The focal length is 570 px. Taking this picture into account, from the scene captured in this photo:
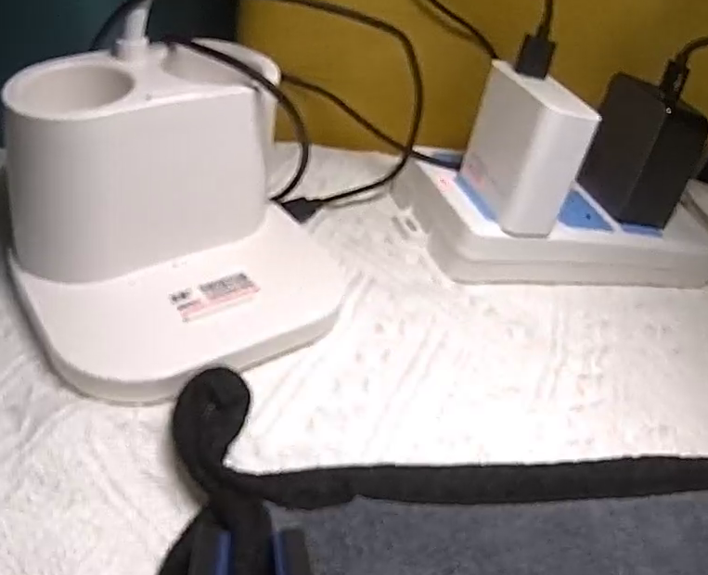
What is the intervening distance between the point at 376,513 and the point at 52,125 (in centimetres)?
13.4

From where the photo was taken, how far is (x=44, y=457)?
126mm

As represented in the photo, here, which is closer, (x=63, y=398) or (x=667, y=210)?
(x=63, y=398)

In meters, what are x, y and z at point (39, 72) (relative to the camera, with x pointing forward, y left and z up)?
(0.150, 0.093, 0.073)

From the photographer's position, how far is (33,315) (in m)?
0.157

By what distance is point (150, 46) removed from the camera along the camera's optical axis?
170 mm

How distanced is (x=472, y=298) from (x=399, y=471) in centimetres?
9.4

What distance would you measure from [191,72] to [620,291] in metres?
0.212

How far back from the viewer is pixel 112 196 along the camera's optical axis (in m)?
0.156

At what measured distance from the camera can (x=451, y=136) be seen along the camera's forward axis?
0.950 feet

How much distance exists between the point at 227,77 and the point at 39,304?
0.304 ft

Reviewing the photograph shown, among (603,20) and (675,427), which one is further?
(603,20)

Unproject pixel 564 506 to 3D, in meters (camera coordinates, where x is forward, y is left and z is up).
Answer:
(0.149, -0.063, -0.059)

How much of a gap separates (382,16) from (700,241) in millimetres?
208

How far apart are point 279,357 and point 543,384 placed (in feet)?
0.306

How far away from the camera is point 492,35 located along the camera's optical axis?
0.258 m

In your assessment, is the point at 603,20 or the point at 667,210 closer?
the point at 603,20

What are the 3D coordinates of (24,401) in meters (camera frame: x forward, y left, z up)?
(0.138, 0.092, -0.029)

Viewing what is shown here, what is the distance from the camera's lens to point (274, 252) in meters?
0.200

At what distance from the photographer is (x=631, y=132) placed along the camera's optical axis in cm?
24.6

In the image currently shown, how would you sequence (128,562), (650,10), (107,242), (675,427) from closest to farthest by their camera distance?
(128,562) → (107,242) → (675,427) → (650,10)

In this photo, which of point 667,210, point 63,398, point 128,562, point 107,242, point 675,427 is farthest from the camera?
point 667,210

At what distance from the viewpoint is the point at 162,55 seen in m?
0.169
